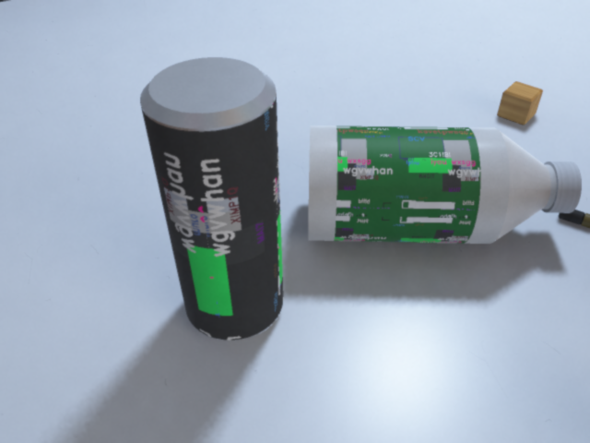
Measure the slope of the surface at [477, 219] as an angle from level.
84°.
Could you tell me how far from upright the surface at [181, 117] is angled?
45°.
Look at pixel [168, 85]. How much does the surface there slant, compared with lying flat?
0°.
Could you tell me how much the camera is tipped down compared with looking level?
42°.
